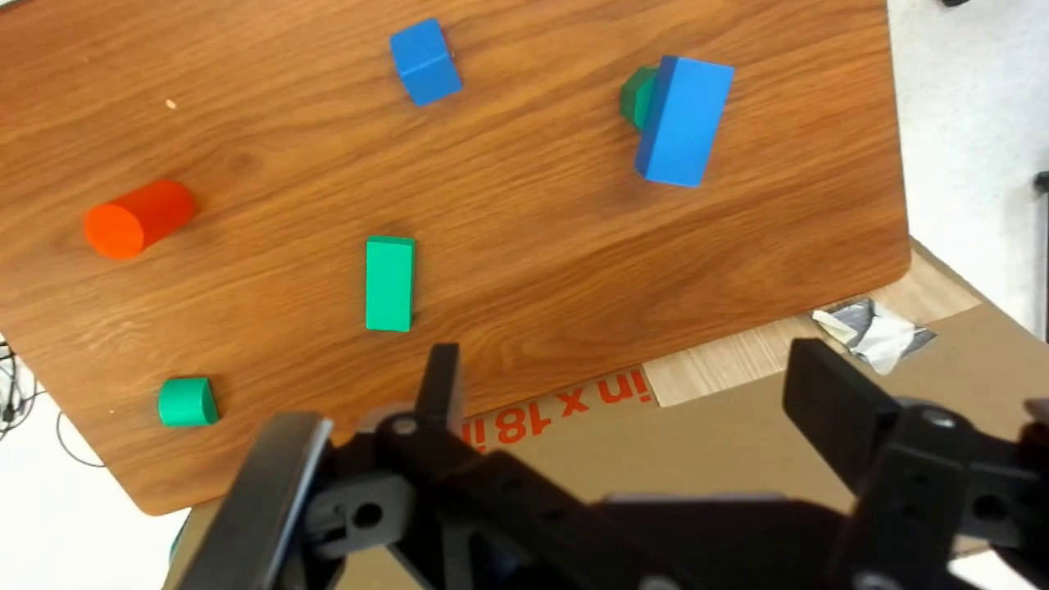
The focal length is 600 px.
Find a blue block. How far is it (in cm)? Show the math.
Position in the image: (687, 123)
Opposite edges: (667, 183), (698, 60)
Span in pixels = √((698 − 667)² + (183 − 60)²) = 127 px
Real span ≈ 5.8 cm
Depth = focal length × real span ÷ span in pixels = 600 × 5.8 ÷ 127 = 27.4 cm
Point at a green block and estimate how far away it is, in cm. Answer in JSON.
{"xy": [637, 99], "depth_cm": 32.0}
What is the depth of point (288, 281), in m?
0.392
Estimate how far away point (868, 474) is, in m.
0.094
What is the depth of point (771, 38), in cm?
35.1
